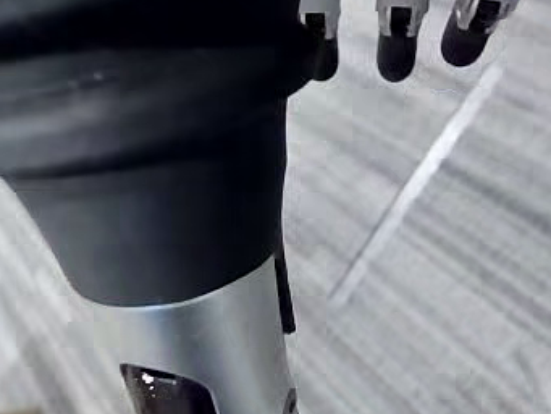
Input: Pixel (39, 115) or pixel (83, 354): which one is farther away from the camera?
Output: pixel (83, 354)
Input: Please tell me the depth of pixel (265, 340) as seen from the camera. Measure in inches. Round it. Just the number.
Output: 3
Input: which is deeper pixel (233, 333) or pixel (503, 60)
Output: pixel (503, 60)
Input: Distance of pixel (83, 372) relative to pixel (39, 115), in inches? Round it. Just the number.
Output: 32
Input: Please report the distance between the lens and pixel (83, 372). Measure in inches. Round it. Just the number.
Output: 31
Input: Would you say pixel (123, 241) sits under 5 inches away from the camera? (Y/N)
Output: Y.
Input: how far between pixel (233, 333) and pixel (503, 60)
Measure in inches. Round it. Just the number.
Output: 22
